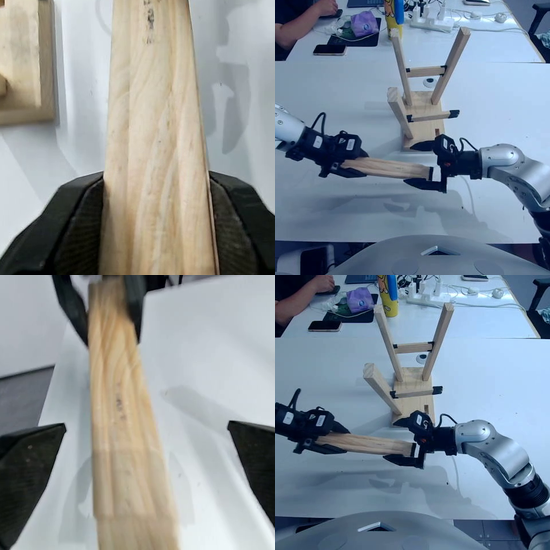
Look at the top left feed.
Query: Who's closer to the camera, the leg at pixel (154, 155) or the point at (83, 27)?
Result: The leg at pixel (154, 155) is closer to the camera.
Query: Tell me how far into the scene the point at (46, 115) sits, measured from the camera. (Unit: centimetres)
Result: 21.0 centimetres.
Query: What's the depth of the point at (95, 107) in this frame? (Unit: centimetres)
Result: I'd estimate 21.8 centimetres.
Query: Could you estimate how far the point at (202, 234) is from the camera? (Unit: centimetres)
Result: Estimated at 7.0 centimetres.
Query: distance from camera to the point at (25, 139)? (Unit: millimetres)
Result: Approximately 218 millimetres.
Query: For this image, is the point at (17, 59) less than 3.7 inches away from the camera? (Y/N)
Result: N
